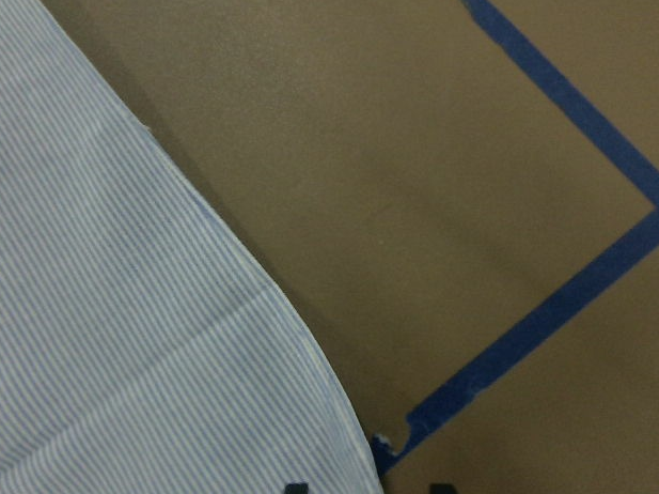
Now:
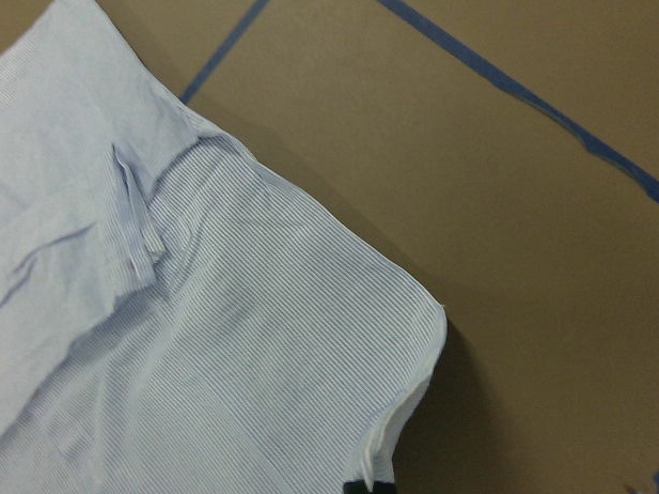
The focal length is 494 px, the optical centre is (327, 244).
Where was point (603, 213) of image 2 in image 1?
[414, 42]
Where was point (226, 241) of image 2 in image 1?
out of view
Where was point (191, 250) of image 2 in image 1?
out of view
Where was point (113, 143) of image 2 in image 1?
out of view
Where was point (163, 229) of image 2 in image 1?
out of view
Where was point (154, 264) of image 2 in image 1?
out of view
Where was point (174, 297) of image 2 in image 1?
out of view
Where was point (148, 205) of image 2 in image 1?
out of view
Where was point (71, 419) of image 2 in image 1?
out of view
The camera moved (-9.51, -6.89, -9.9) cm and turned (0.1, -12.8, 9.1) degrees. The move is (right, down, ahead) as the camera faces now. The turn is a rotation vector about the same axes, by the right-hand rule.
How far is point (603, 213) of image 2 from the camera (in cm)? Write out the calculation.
Same point in image 1: (414, 42)
Lens distortion: small
With the camera's turn undone = (414, 42) rotated by (-0.1, 12.8, -9.1) degrees = (498, 10)
Parallax in y = 10 − 213 = -203 px
Pixels from centre = 10 − 244 = -234 px
Depth = (focal length × move down − pixels from centre × move ahead) / parallax = (494 × (-6.89) − (-234) × (-9.9)) / (-203) = (-3403.66 − 2316.6) / (-203) = -5720.26 / (-203) = 28.2 cm
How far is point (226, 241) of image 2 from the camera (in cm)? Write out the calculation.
Same point in image 1: out of view, so can't triangulate
Depth ≈ 35.2 cm
